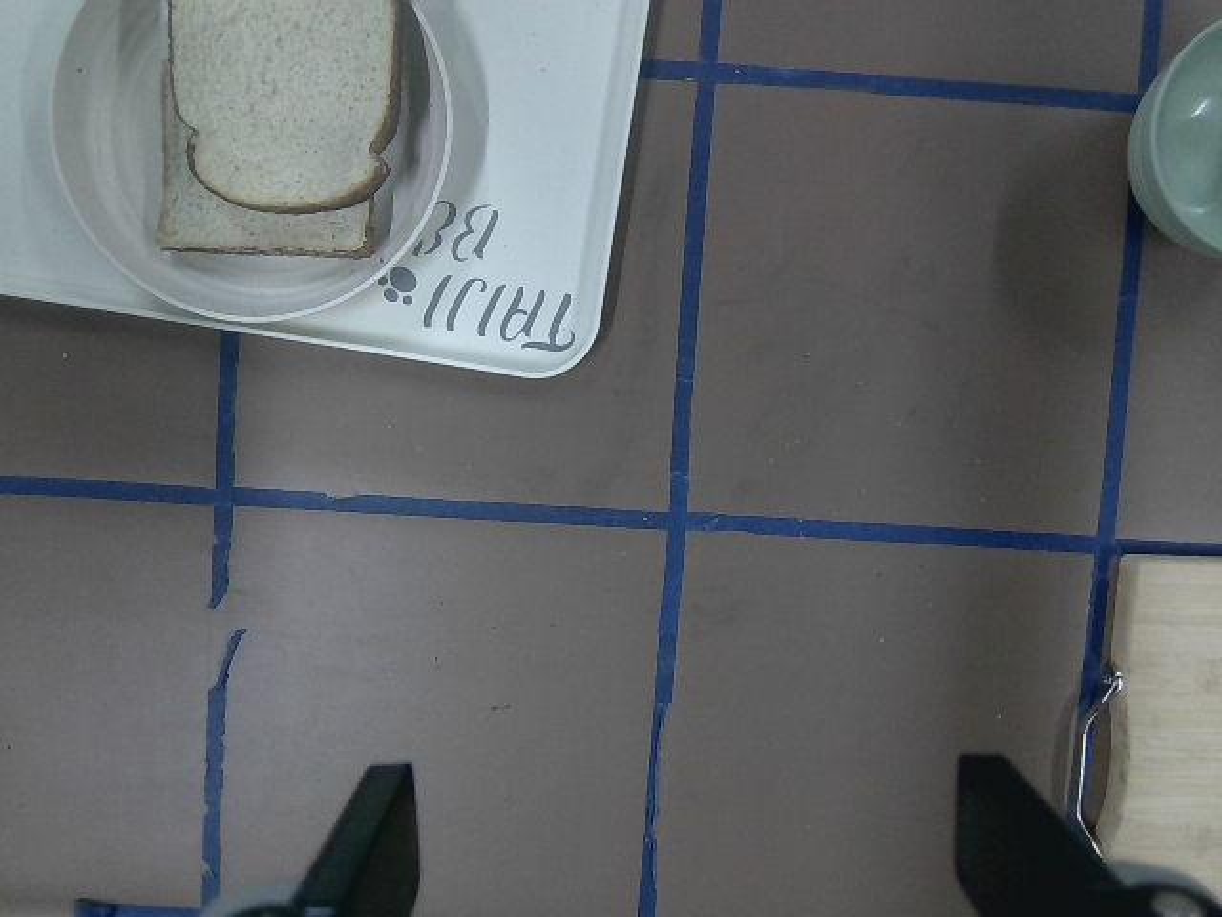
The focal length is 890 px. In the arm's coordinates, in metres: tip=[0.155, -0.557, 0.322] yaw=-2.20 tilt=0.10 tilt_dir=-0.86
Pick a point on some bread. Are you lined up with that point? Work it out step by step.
Bread: at (287, 85)
Spot straight below the gripper: (626, 558)
Offset right in the image: about -0.156 m
Offset up in the image: about 0.236 m
Image right, in the arm's axes = (cos(yaw), sin(yaw)) = (cos(-2.20), sin(-2.20)) = (-0.589, -0.808)
Image up, in the arm's axes = (-sin(yaw), cos(yaw)) = (0.808, -0.589)
Move = offset right * image right + offset up * image up = -0.156 * (-0.589, -0.808) + 0.236 * (0.808, -0.589) = (0.283, -0.013) m
New position = tip + move = (0.155, -0.557) + (0.283, -0.013) = (0.438, -0.570) m
Length of the move = sqrt(0.283^2 + (-0.013)^2) = 0.283 m
Lined up (within 0.02 m)? 0.283 >= 0.02, so no
